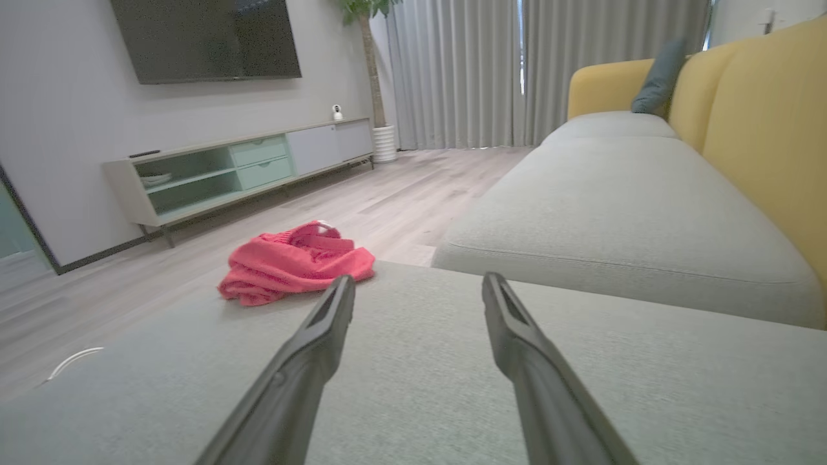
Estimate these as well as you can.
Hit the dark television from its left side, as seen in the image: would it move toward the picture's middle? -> yes
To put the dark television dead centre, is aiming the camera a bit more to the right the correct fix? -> no
